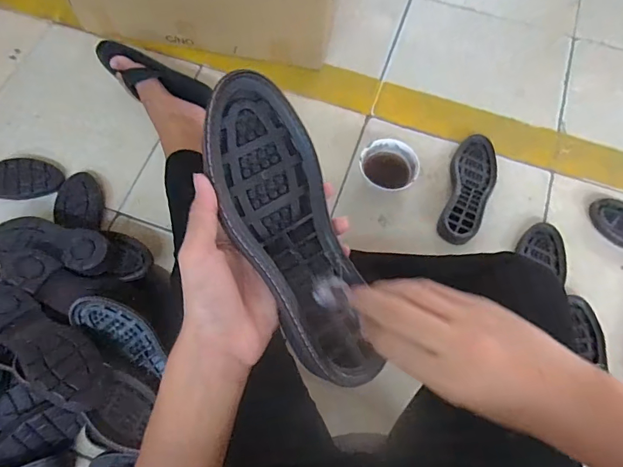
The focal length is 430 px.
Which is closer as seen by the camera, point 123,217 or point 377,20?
point 123,217

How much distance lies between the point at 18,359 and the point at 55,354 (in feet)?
0.18

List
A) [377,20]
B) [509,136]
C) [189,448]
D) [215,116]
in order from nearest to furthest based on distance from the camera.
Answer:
[189,448] < [215,116] < [509,136] < [377,20]

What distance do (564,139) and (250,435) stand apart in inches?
35.14

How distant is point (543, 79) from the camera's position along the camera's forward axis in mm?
1035

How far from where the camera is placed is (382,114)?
0.96 m

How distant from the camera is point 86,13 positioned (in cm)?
97.0

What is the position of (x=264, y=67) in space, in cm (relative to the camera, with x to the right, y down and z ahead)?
(-11.2, -39.0, 101.1)

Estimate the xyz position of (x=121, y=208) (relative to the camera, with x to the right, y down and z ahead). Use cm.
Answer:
(-38.4, -5.0, 85.2)

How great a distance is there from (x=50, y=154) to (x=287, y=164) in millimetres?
760

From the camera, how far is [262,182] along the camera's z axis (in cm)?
33.8

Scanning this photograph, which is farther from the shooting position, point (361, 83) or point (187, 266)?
point (361, 83)

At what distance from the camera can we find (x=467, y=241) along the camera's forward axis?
2.733ft

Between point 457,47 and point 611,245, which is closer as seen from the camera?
point 611,245

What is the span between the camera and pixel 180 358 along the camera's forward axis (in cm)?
28.8

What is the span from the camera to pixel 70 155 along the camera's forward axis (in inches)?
34.99

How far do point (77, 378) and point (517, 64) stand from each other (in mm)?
1119

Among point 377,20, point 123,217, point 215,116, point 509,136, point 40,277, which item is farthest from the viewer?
point 377,20

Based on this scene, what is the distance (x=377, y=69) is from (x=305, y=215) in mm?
785

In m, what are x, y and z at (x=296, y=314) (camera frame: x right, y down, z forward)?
(-0.011, 0.059, 0.313)

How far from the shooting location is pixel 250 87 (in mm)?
330

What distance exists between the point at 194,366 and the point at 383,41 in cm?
96.3

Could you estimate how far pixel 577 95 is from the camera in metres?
1.01
